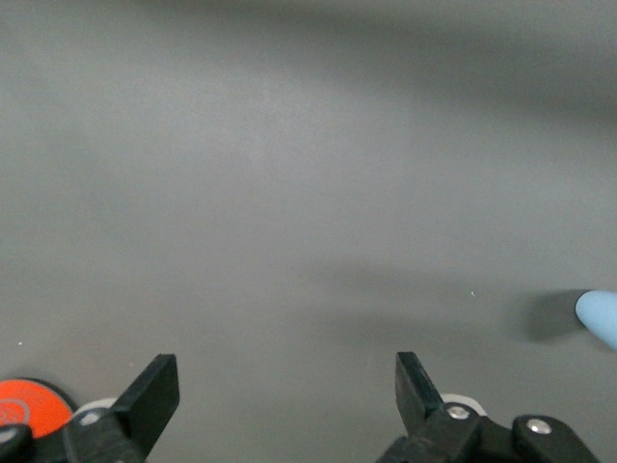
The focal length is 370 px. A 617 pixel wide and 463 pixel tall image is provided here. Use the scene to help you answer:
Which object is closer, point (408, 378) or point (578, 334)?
point (408, 378)

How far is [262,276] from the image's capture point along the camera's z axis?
22.48 inches

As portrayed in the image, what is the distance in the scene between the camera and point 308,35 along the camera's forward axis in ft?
1.700

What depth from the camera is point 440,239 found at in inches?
21.67

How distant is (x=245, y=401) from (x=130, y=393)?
0.530 m

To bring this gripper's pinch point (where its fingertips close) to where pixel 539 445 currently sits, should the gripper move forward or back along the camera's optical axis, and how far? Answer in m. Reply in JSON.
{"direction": "back", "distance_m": 0.074}

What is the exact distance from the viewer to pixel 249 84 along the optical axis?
531mm

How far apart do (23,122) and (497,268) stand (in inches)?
29.14

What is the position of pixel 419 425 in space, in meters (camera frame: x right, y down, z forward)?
(0.034, 0.059, 0.116)

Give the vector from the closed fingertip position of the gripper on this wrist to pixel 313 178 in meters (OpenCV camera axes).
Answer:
(0.014, -0.145, 0.382)

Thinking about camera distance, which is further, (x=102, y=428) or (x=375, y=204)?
(x=375, y=204)

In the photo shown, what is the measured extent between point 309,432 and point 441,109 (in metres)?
0.537

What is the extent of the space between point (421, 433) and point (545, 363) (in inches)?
23.33

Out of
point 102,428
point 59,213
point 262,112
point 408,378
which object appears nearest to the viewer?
point 102,428

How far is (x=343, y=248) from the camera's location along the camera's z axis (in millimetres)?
559

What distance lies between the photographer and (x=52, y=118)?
1.806 feet

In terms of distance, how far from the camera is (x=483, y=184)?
0.536 metres

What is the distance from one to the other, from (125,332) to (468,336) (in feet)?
1.764

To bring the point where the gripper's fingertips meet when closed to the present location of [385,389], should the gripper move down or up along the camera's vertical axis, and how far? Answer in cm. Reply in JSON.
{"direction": "down", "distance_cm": 18.0}

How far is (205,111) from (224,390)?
0.434 meters

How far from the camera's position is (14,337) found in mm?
604

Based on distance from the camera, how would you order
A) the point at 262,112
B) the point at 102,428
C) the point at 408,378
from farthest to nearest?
the point at 262,112, the point at 408,378, the point at 102,428

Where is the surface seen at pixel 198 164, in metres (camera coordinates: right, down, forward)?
(-0.167, -0.105, 0.550)

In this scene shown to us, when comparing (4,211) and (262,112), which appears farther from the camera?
(4,211)

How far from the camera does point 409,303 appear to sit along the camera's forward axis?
56.7cm

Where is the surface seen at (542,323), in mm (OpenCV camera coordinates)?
(350, 133, 562)

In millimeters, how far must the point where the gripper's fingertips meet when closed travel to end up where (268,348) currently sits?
442
